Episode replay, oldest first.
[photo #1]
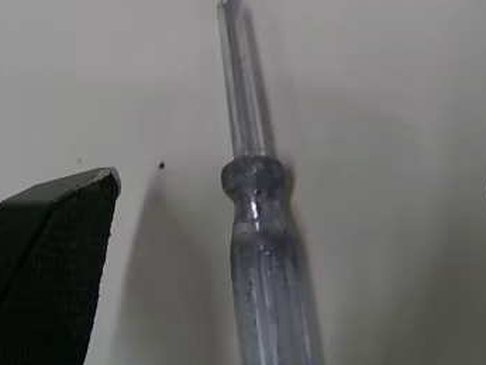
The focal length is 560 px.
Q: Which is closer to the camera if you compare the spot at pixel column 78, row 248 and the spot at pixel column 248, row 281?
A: The spot at pixel column 78, row 248
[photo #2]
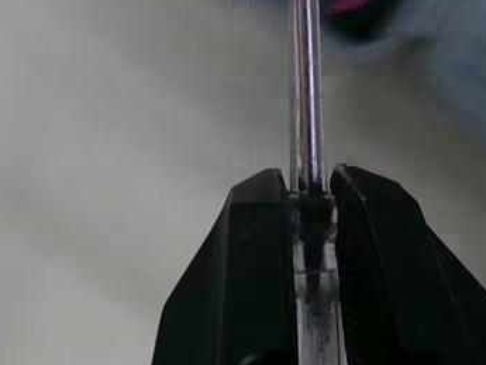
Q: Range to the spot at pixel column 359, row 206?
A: Around 78 mm
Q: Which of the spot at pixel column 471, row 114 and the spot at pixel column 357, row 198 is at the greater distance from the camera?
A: The spot at pixel column 471, row 114
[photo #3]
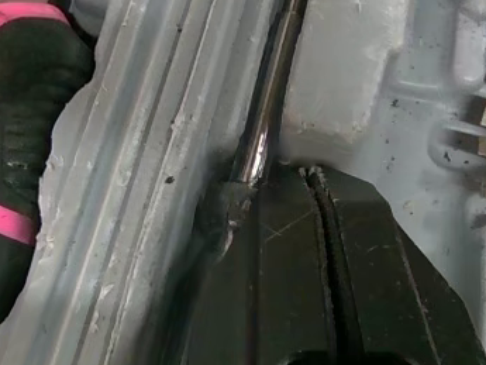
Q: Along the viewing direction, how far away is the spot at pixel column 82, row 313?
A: Around 87 mm
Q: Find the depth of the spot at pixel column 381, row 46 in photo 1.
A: Around 124 mm
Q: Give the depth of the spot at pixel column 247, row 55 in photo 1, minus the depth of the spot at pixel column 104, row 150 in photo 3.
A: 30 mm
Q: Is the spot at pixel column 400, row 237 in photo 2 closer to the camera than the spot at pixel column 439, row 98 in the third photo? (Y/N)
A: Y
